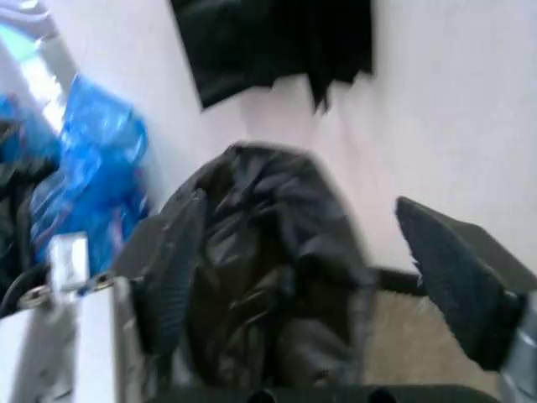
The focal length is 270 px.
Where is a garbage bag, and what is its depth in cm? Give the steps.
Location: (243, 45)
Edges: (187, 53), (371, 53)
Size in pixels = 371 - 187 = 184 px
True size ~ 26.5 cm
Distance from the camera = focal length * true size / size in pixels = 270 * 26.5 / 184 = 38.9 cm
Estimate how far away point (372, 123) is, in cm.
45.2
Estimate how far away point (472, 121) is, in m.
0.388
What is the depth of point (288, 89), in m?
0.483
